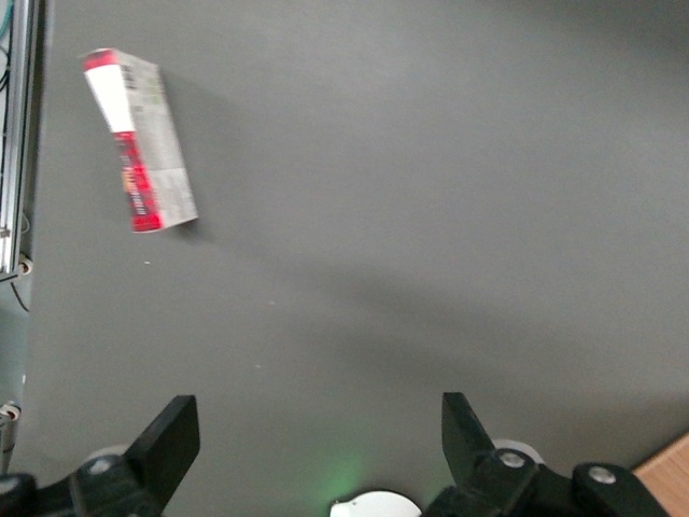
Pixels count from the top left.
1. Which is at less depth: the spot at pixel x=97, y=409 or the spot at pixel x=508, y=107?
The spot at pixel x=508, y=107
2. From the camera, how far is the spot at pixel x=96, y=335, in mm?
688 mm
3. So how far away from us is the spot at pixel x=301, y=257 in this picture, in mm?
617 mm
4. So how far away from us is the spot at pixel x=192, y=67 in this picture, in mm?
561 mm
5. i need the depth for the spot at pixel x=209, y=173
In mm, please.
597 mm
